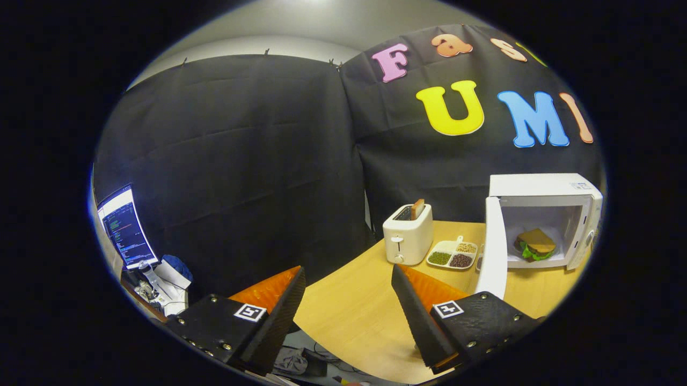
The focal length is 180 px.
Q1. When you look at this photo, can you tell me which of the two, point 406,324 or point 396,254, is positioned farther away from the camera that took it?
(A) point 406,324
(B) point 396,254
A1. (B) point 396,254

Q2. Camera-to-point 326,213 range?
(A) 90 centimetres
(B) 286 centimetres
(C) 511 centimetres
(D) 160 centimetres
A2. (A) 90 centimetres

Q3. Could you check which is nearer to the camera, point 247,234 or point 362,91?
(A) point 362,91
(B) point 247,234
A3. (B) point 247,234

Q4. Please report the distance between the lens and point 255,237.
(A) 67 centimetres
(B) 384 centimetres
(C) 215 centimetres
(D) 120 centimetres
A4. (A) 67 centimetres

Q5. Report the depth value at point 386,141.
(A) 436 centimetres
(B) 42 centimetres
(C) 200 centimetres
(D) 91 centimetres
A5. (D) 91 centimetres

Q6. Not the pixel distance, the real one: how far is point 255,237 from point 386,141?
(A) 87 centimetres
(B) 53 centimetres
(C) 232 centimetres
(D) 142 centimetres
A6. (A) 87 centimetres

